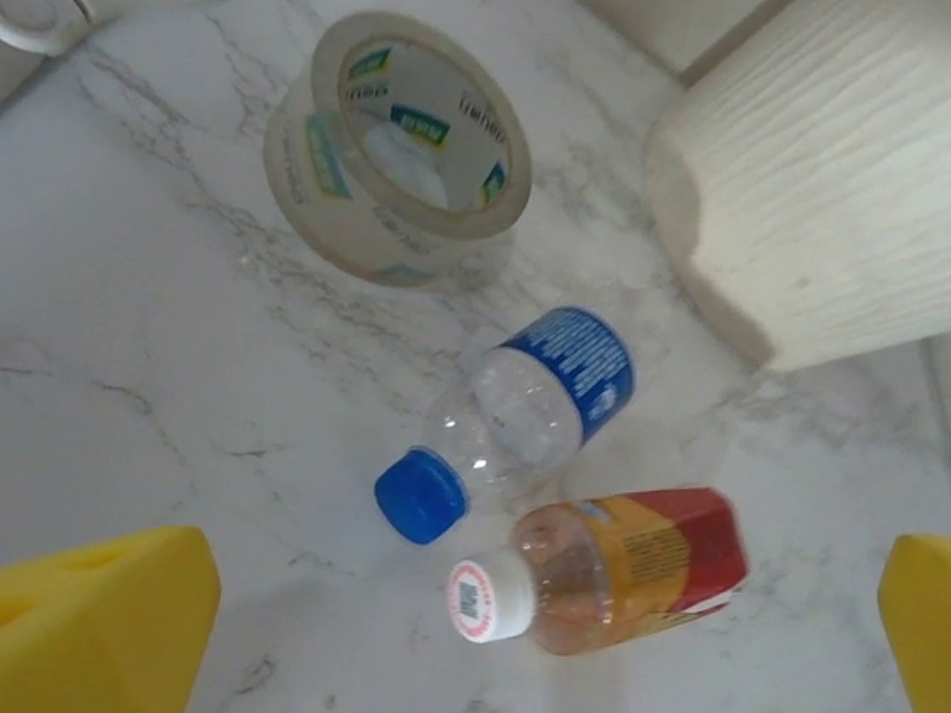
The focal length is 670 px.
Input: Would you agree or disagree that, from the camera's view, the blue cap at (420, 496) is not on the gripper's right?
Output: Agree
Input: In standard image pixel coordinates, would the check x(the bottle at (595, 574)) > x(the blue cap at (420, 496)) pass?
Output: Yes
